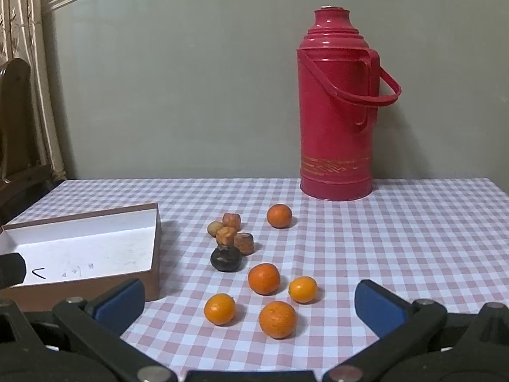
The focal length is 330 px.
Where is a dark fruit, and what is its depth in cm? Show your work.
Position in the image: (226, 258)
Opposite edges: (210, 258), (241, 258)
Apparent size = 241 − 210 = 31 px
True size ≈ 4.2 cm
Depth = focal length × true size / apparent size = 330 × 4.2 / 31 = 44.7 cm
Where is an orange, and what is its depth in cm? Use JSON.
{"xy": [276, 317], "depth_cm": 30.6}
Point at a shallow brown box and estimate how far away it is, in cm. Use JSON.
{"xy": [83, 256], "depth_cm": 48.0}
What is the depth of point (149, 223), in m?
0.559
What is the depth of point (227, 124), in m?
0.756
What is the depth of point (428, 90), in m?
0.623
